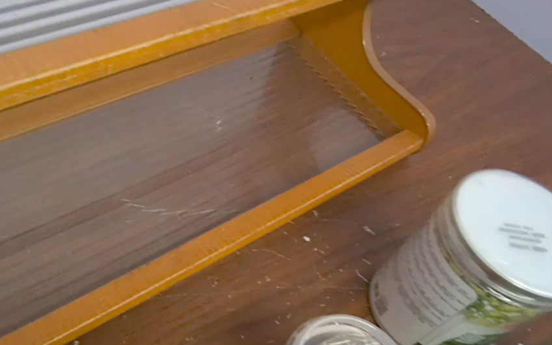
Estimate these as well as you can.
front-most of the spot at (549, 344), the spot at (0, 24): the spot at (0, 24)
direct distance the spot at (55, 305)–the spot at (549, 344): 0.309 metres
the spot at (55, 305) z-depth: 0.255 metres
